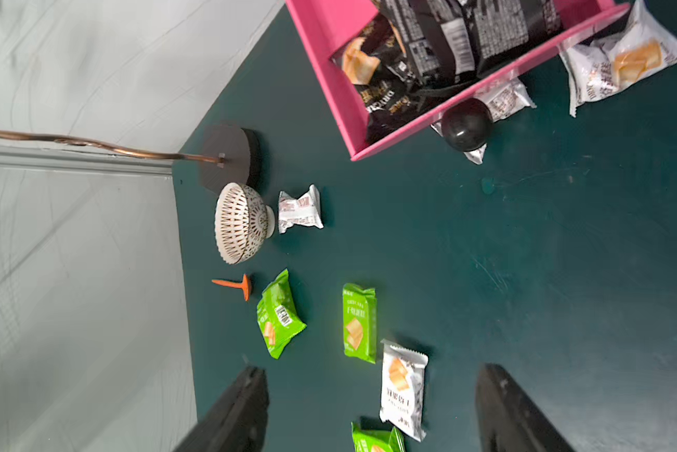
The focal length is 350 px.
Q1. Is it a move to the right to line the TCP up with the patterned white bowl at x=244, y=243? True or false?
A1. False

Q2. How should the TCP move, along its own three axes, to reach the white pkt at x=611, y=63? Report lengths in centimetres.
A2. Right 16.4 cm, then up 5.6 cm, then forward 18.0 cm

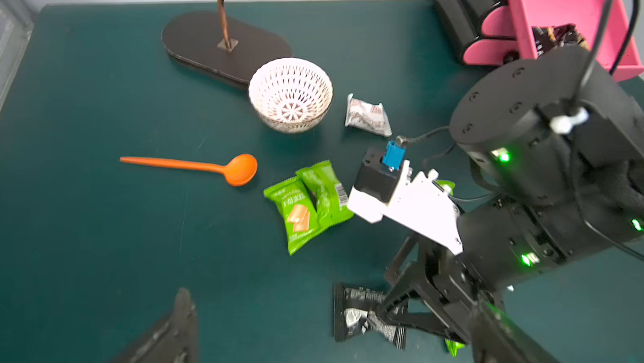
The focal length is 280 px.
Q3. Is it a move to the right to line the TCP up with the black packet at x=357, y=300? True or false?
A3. True

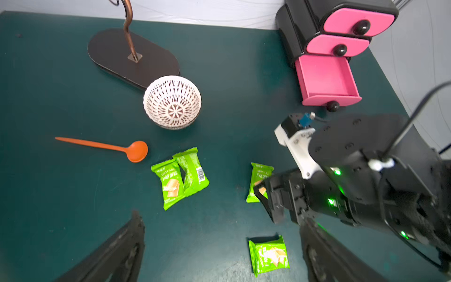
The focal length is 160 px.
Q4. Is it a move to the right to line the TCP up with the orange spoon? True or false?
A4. False

